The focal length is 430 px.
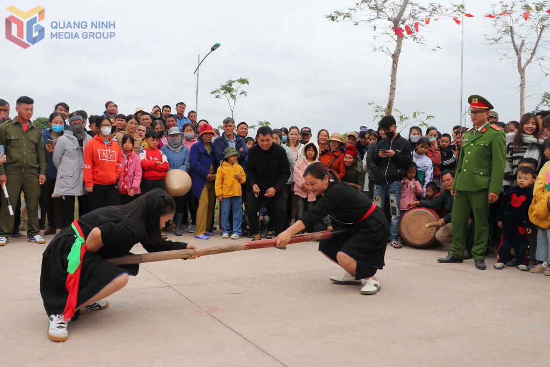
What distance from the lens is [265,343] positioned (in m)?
3.11

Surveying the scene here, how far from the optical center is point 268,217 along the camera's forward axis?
7.60m

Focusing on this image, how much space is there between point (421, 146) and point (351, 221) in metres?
3.51

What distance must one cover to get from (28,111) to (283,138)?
540 centimetres

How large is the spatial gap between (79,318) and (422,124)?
44.3ft

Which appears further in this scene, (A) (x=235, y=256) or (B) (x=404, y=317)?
(A) (x=235, y=256)

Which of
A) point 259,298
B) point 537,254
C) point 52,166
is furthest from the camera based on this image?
point 52,166

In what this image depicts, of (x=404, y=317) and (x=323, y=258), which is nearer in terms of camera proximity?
(x=404, y=317)

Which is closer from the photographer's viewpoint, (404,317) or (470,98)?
(404,317)

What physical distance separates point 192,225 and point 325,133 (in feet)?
10.1

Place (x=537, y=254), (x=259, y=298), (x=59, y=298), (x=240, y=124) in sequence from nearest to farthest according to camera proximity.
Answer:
1. (x=59, y=298)
2. (x=259, y=298)
3. (x=537, y=254)
4. (x=240, y=124)

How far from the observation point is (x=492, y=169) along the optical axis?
549 centimetres

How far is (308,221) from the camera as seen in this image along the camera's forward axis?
13.6ft

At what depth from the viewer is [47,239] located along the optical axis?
6926 millimetres

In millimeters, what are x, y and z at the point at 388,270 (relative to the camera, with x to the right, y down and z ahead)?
(1406, 1083, 5367)

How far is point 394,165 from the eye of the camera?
706cm

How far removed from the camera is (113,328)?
131 inches

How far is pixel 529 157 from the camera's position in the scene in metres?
5.76

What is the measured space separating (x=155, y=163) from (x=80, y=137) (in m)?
1.22

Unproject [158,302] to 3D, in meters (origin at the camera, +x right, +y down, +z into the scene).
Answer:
(-1.07, 1.09, 4.00)

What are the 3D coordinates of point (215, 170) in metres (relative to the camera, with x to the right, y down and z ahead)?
(-1.05, -0.23, 7.71)

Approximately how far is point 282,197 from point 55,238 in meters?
4.23

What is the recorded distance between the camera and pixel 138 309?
3795 millimetres
